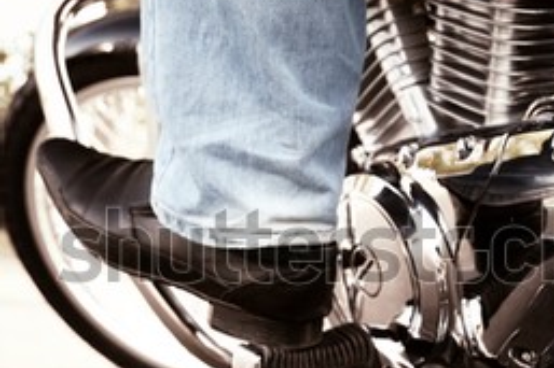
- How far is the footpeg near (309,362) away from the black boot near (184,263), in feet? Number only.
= 0.5
